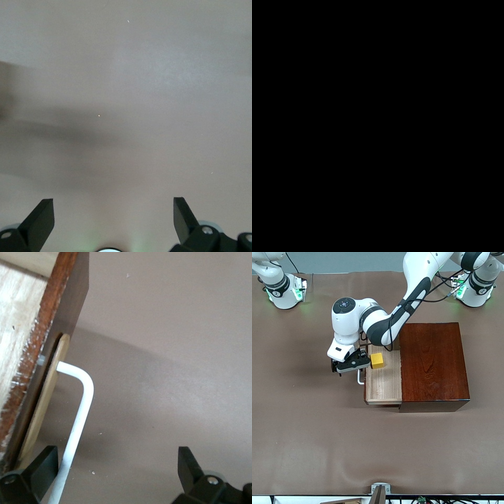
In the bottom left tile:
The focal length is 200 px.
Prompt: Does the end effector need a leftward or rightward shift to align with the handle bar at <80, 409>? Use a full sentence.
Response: The side of the gripper that the handle bar at <80, 409> is on is the left.

